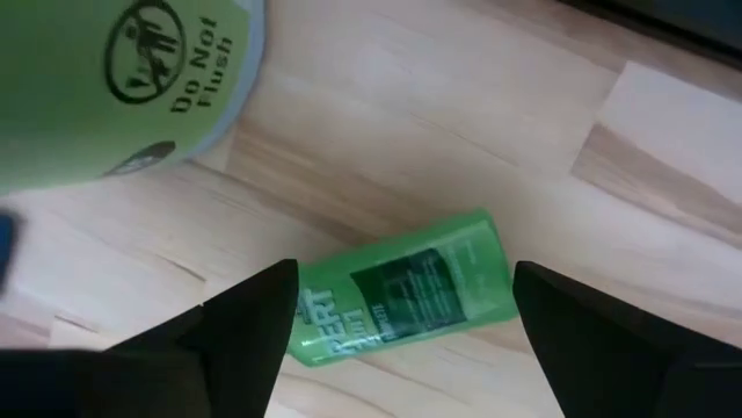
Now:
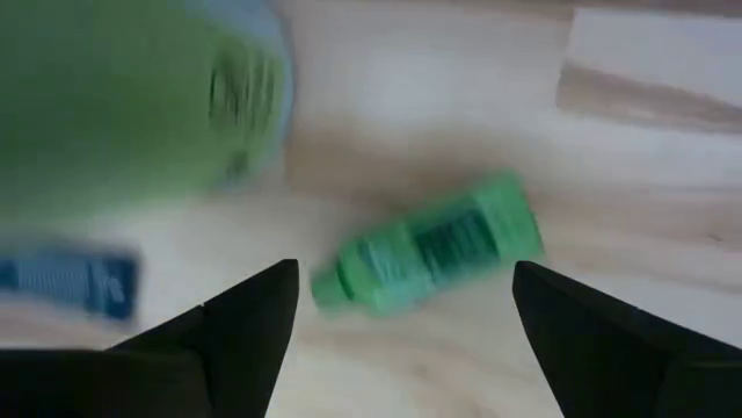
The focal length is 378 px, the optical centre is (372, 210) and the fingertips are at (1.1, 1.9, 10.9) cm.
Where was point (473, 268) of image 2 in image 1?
[430, 326]
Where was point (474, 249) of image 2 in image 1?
[434, 305]
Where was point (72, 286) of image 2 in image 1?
out of view
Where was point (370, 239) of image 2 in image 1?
[305, 280]
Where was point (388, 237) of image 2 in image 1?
[334, 271]
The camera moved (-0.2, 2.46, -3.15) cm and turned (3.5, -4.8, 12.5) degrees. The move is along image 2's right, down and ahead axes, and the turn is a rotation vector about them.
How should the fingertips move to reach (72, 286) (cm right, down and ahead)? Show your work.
In image 1: out of view, so can't triangulate
Estimated depth ≈ 21.2 cm
Right of the camera ≈ -17.1 cm
Down from the camera ≈ 4.3 cm
Offset = (right, down, depth) − fingertips = (-17.1, 4.3, 21.2) − (1.1, 1.9, 10.9) = (-18.2, 2.4, 10.3) cm
Between the fingers? no
